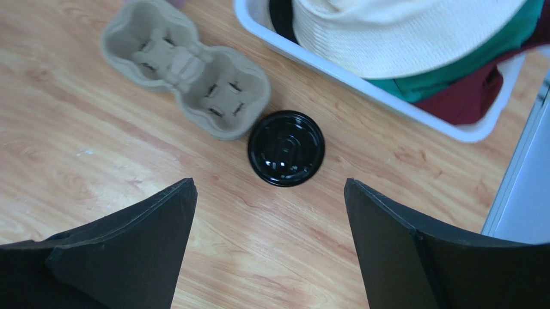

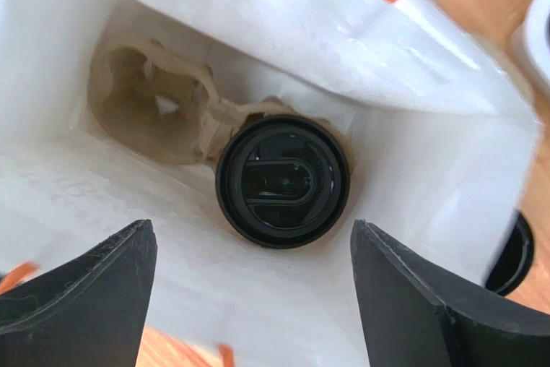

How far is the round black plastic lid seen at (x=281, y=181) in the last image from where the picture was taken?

About 30.0 centimeters

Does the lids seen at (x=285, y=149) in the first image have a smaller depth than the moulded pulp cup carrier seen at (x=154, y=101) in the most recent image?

Yes

